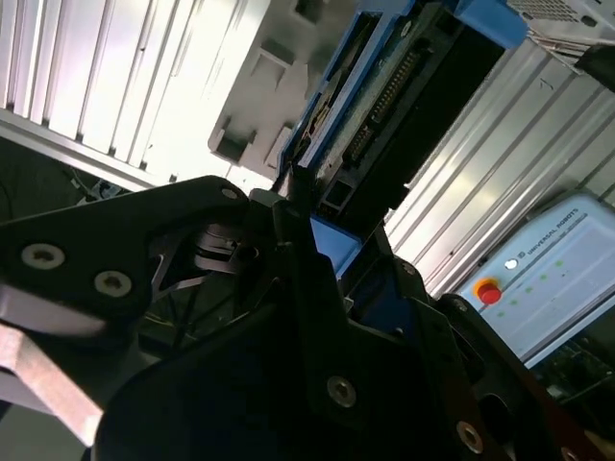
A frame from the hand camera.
<question>Verify: the disk at pixel [404, 96] has smaller depth from the camera than point [173, 155]. Return a boolean.</question>
<answer>True</answer>
<question>Is point [603, 128] less than 20 cm away from where the picture was taken? Return a boolean.</question>
<answer>False</answer>
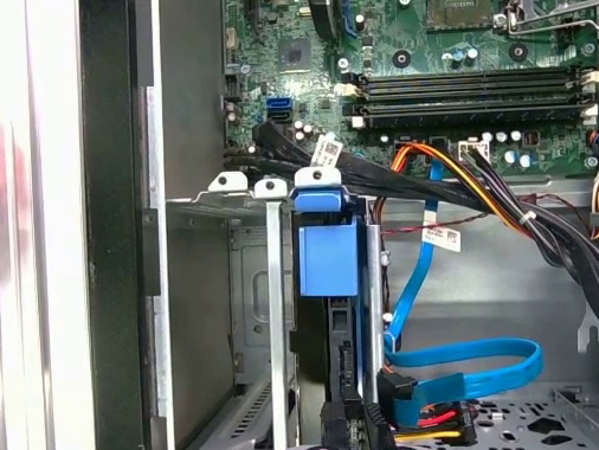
<question>Verify: the blue-framed silver disk at pixel [332, 256] has smaller depth from the camera than point [244, 268]. Return a boolean.</question>
<answer>True</answer>
<question>Is the grey metal drive cage at pixel [250, 308] less than 47 cm away from where the picture was taken? Return a boolean.</question>
<answer>True</answer>
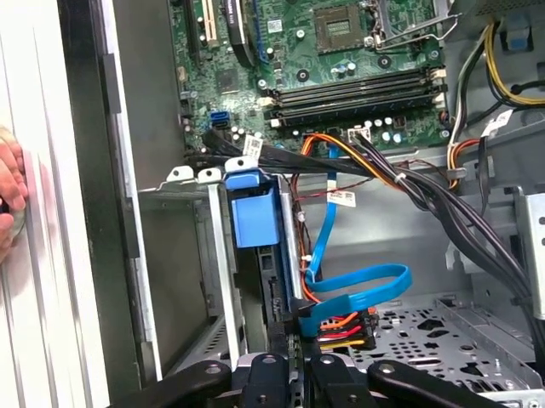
<question>Verify: the drive cage at pixel [183, 246] has smaller depth from the camera than the disk at pixel [253, 212]. Return a boolean.</question>
<answer>False</answer>
<question>Is point [217, 56] less than 40 cm away from where the picture was taken? Return a boolean.</question>
<answer>True</answer>
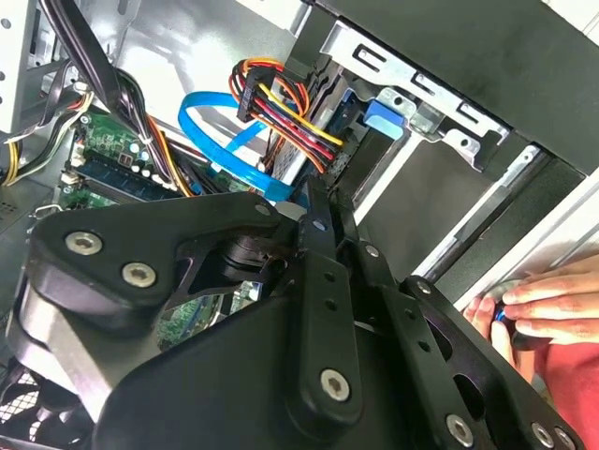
<question>Verify: point [171, 253] has smaller depth from the camera than point [337, 97]. Return a boolean.</question>
<answer>True</answer>
<question>Is point [227, 304] less than 60 cm away from where the picture was taken? Return a boolean.</question>
<answer>True</answer>
